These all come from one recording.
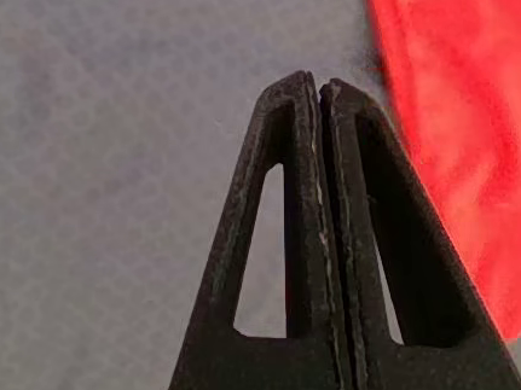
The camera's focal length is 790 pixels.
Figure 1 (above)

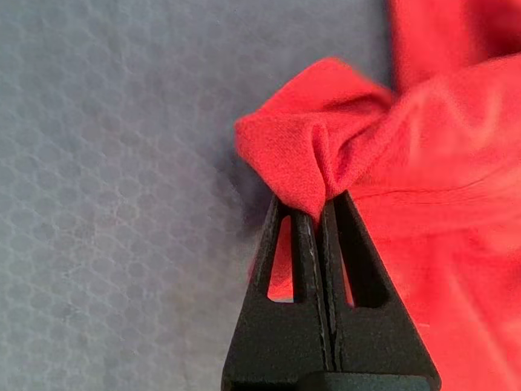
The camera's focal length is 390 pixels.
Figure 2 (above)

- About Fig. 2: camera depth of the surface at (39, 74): 12.9 cm.
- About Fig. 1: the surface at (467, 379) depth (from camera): 8.0 cm.
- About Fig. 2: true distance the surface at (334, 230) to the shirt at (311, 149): 2.4 cm.
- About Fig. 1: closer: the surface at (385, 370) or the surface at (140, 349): The surface at (385, 370).
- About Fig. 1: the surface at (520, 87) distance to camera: 31.1 cm.
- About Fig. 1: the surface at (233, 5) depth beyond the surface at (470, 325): 18.0 cm.
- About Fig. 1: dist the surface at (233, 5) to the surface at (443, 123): 9.7 cm.
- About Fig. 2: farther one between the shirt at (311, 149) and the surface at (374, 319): The shirt at (311, 149).
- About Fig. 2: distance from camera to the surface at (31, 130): 13.1 cm.
